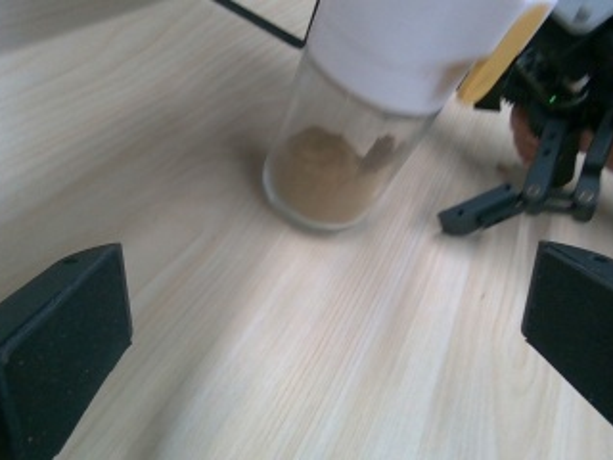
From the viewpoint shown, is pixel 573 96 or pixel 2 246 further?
pixel 573 96

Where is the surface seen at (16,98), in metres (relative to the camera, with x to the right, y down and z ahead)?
(-0.138, -0.063, 0.189)

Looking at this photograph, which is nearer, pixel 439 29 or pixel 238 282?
pixel 439 29

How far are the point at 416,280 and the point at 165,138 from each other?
0.14m

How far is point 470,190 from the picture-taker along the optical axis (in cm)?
25.8

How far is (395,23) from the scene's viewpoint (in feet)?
0.37

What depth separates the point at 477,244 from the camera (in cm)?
22.8

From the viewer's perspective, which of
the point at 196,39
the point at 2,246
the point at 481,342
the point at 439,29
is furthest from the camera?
the point at 196,39

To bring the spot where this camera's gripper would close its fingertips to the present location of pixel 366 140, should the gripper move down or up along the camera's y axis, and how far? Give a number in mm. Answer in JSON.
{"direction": "up", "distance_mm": 37}

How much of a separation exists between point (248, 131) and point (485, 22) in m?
0.14

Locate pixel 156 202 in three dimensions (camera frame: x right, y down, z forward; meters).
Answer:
(-0.066, -0.012, 0.178)

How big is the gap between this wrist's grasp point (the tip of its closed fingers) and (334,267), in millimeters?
75

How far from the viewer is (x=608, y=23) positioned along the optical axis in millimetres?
173

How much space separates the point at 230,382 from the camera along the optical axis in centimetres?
14.2

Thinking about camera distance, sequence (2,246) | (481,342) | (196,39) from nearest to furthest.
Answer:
(2,246), (481,342), (196,39)

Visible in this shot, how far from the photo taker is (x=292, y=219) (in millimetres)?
187

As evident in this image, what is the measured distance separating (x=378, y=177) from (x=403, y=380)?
0.262 feet

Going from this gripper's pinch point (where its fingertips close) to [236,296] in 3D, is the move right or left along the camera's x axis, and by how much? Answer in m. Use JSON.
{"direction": "left", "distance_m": 0.032}

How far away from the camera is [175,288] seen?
157 millimetres

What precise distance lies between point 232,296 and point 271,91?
0.15 m

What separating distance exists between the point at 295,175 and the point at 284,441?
0.10 metres

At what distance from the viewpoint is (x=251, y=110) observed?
0.24 m

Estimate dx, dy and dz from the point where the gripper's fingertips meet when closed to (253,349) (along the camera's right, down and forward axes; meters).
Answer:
(-0.024, 0.038, 0.039)

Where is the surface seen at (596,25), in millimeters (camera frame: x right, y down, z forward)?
(113, -80, 168)

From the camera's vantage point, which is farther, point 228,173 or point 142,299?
point 228,173

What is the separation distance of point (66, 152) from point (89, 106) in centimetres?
3.5

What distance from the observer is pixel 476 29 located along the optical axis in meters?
0.11
